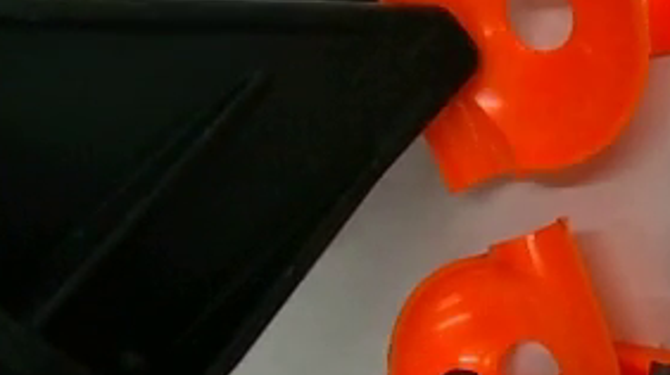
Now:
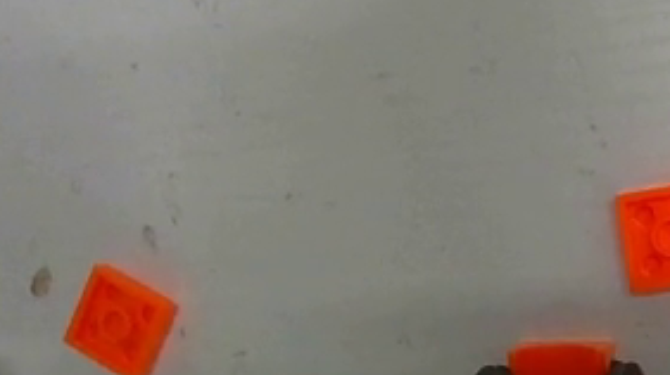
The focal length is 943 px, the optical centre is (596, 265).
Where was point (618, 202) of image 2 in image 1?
out of view
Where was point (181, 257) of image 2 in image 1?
out of view
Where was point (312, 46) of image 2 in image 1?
out of view
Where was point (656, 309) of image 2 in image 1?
out of view
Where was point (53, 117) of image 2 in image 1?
out of view
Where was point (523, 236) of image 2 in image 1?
out of view
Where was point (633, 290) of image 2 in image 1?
out of view
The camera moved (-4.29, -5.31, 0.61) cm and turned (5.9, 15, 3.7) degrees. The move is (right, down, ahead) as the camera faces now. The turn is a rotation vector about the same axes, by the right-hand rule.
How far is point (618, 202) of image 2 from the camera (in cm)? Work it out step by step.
Match in image 1: out of view, so can't triangulate
Depth by eye ~ 14.9 cm
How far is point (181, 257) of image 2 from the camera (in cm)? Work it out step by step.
Match in image 1: out of view, so can't triangulate
Depth by eye ~ 16.7 cm
